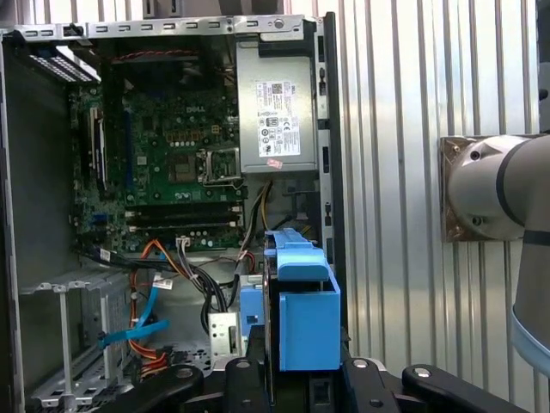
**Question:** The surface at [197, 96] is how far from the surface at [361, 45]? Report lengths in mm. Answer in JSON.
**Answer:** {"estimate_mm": 259}

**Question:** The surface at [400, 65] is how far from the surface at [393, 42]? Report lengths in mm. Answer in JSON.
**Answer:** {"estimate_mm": 37}

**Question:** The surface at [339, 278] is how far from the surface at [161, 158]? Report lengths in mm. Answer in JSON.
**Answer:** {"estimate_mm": 305}

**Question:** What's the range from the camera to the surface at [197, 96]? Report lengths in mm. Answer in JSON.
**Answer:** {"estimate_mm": 492}

